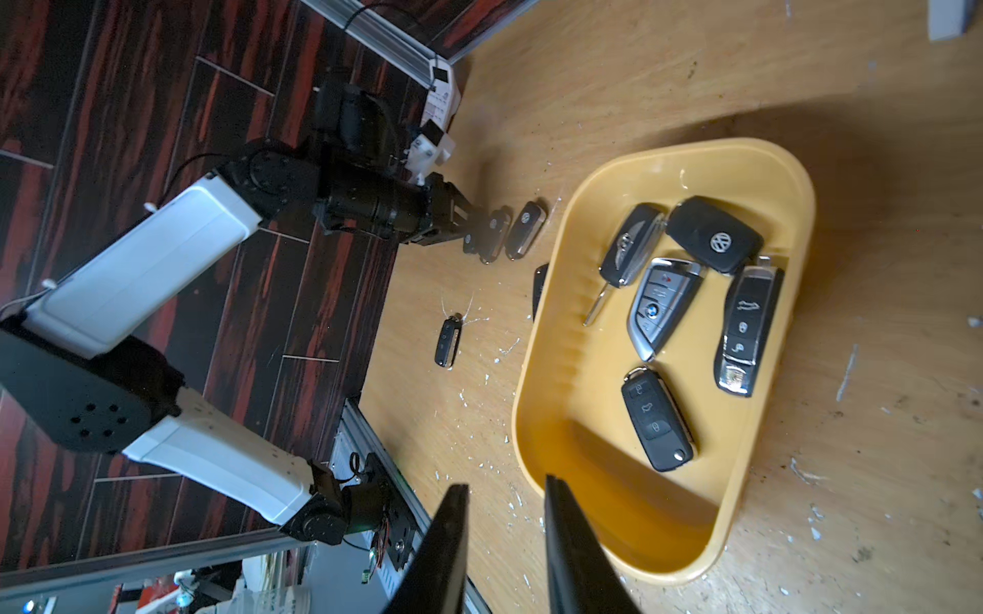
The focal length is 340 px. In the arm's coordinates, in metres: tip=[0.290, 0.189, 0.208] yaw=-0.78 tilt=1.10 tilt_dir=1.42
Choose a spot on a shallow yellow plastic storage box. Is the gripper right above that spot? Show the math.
Shallow yellow plastic storage box: pixel (660, 517)
Spot straight below the gripper: (737, 466)
Gap right in the picture ≈ -0.054 m
Gap up in the picture ≈ -0.034 m
Picture right, in the arm's axes = (cos(yaw), sin(yaw)) = (cos(-0.78), sin(-0.78)) = (0.711, -0.703)
Picture up, in the arm's axes = (-sin(yaw), cos(yaw)) = (0.703, 0.711)
Move = gap right × picture right + gap up × picture up = -0.054 × (0.711, -0.703) + (-0.034) × (0.703, 0.711) = (-0.062, 0.014) m
Goal = tip + move = (0.290, 0.189) + (-0.062, 0.014) = (0.228, 0.203) m
Length of the move = √((-0.062)² + 0.014²) = 0.064 m
Lined up (within 0.02 m)? 0.064 ≥ 0.02, so no
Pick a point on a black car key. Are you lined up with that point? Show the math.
Black car key: pixel (660, 427)
Spot straight below the gripper: (737, 466)
Gap right in the picture ≈ -0.039 m
Gap up in the picture ≈ 0.022 m
Picture right, in the arm's axes = (cos(yaw), sin(yaw)) = (cos(-0.78), sin(-0.78)) = (0.711, -0.703)
Picture up, in the arm's axes = (-sin(yaw), cos(yaw)) = (0.703, 0.711)
Move = gap right × picture right + gap up × picture up = -0.039 × (0.711, -0.703) + 0.022 × (0.703, 0.711) = (-0.012, 0.043) m
Goal = tip + move = (0.290, 0.189) + (-0.012, 0.043) = (0.278, 0.232) m
Length of the move = √((-0.012)² + 0.043²) = 0.045 m
Lined up (within 0.02 m)? 0.045 ≥ 0.02, so no
